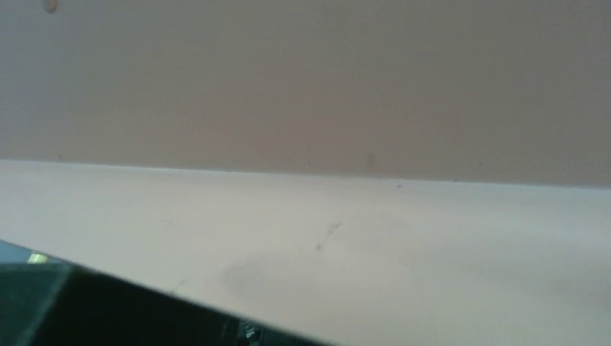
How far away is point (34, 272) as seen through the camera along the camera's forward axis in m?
0.03

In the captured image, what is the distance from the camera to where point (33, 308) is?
0.098ft
